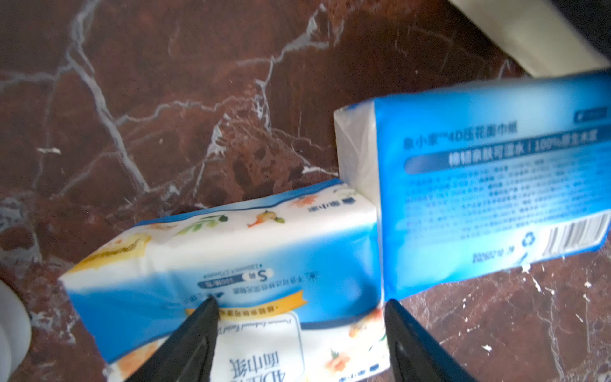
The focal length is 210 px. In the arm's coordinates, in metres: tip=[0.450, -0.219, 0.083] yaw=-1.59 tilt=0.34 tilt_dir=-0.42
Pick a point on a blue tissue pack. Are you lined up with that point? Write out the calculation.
Blue tissue pack: pixel (489, 192)
Going straight down, the gripper lands at: (303, 307)
Offset right in the image ≈ 0.082 m
Offset up in the image ≈ 0.049 m
Image right, in the arm's axes = (cos(yaw), sin(yaw)) = (cos(-1.59), sin(-1.59)) = (-0.019, -1.000)
Image up, in the arm's axes = (-sin(yaw), cos(yaw)) = (1.000, -0.019)
Move = offset right × image right + offset up × image up = 0.082 × (-0.019, -1.000) + 0.049 × (1.000, -0.019) = (0.047, -0.083) m
Goal = tip + move = (0.450, -0.219) + (0.047, -0.083) = (0.497, -0.302) m
Length of the move = √(0.047² + (-0.083)²) = 0.095 m
Lined up (within 0.02 m)? 0.095 ≥ 0.02, so no
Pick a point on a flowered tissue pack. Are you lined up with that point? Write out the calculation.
Flowered tissue pack: pixel (231, 265)
Going straight down, the gripper lands at: (303, 307)
Offset right in the image ≈ -0.031 m
Offset up in the image ≈ 0.020 m
Image right, in the arm's axes = (cos(yaw), sin(yaw)) = (cos(-1.59), sin(-1.59)) = (-0.019, -1.000)
Image up, in the arm's axes = (-sin(yaw), cos(yaw)) = (1.000, -0.019)
Move = offset right × image right + offset up × image up = -0.031 × (-0.019, -1.000) + 0.020 × (1.000, -0.019) = (0.021, 0.031) m
Goal = tip + move = (0.450, -0.219) + (0.021, 0.031) = (0.471, -0.188) m
Length of the move = √(0.021² + 0.031²) = 0.037 m
Lined up (within 0.02 m)? 0.037 ≥ 0.02, so no
